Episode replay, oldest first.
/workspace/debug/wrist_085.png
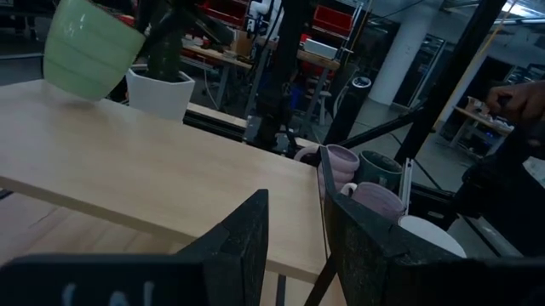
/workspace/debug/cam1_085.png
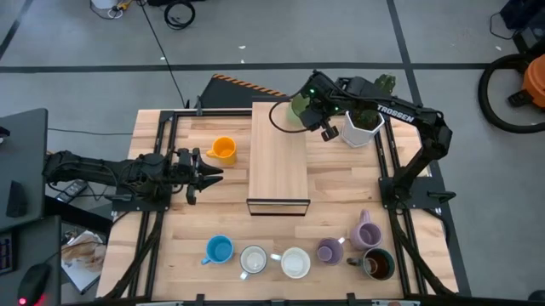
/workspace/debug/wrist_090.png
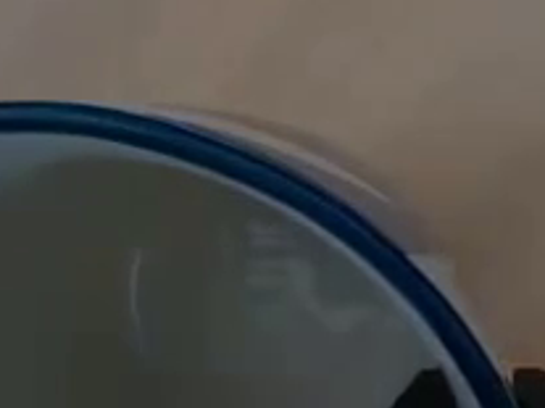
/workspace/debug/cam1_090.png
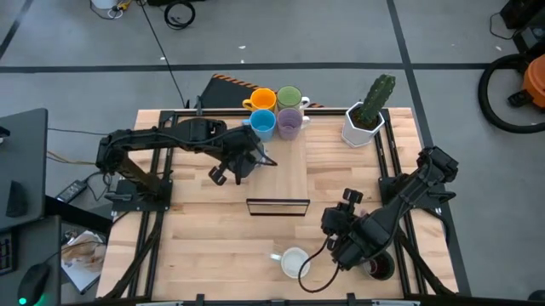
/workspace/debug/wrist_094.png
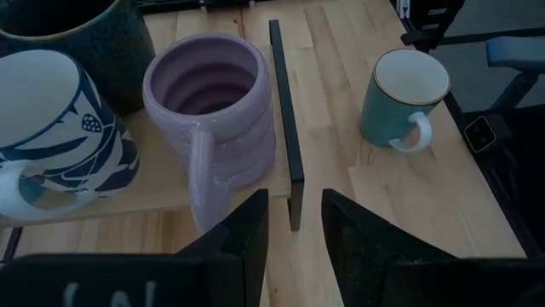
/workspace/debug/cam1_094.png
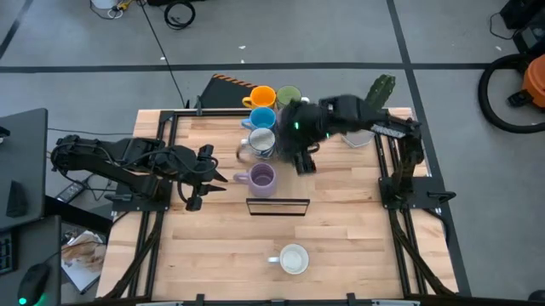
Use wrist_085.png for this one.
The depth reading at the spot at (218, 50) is 2940mm.
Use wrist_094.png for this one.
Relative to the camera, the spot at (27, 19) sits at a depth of 228mm.
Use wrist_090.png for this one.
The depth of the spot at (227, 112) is 216mm.
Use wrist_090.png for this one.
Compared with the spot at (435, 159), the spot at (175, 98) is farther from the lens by 34mm.
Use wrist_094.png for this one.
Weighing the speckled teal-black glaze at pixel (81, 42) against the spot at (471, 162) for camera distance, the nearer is the speckled teal-black glaze at pixel (81, 42).
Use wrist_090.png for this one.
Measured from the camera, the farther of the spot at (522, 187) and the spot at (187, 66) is the spot at (187, 66).
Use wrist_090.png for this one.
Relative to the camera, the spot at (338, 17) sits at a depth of 199mm.
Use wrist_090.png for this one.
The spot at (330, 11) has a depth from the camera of 200mm.
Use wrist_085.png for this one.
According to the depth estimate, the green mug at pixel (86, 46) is 300mm from the camera.
